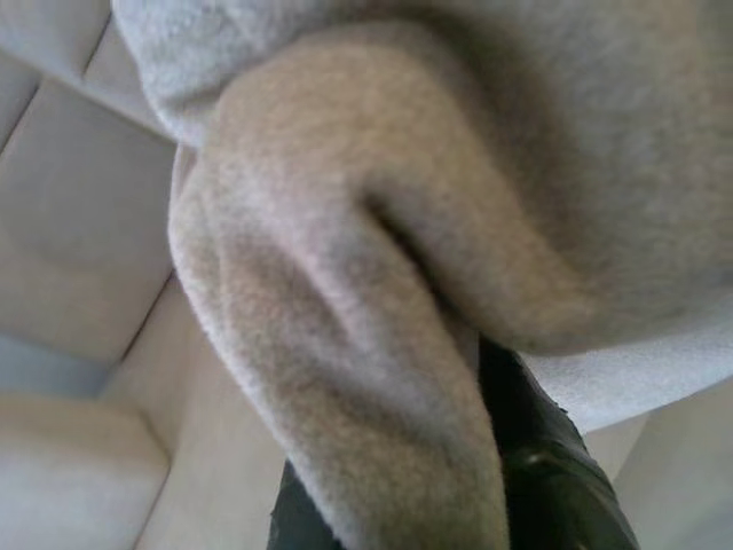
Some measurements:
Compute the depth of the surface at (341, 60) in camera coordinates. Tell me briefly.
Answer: About 6.1 cm.
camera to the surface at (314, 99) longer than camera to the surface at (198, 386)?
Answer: no
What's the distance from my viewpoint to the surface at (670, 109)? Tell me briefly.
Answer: Roughly 6.3 cm.
